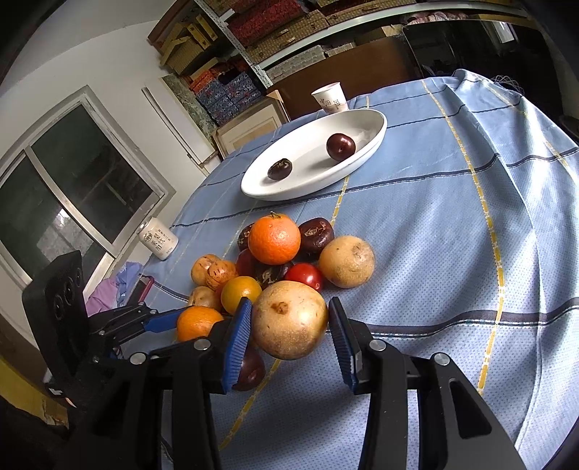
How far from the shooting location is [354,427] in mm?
94

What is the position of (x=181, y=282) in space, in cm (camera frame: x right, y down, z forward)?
(-18.0, 5.9, 33.4)

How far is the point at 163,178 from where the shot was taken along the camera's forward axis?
4.331 ft

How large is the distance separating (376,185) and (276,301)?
7.38 inches

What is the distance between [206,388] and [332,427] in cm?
8.9

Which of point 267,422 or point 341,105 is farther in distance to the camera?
point 341,105

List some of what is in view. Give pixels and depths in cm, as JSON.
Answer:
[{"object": "blue cloth", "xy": [453, 217], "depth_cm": 15.4}]

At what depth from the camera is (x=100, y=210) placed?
3.416 feet

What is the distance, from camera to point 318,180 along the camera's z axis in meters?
0.241

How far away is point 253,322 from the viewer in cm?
11.7

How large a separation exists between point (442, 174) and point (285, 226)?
0.581 ft

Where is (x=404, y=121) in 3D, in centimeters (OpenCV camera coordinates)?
(19.6, -21.7, 30.5)

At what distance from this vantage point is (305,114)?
1.234 m

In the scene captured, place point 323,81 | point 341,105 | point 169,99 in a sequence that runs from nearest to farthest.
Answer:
1. point 341,105
2. point 323,81
3. point 169,99

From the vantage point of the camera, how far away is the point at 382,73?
2.848 ft

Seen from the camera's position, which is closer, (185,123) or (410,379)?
(410,379)

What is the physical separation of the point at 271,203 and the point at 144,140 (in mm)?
1453

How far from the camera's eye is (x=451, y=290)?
0.122 metres
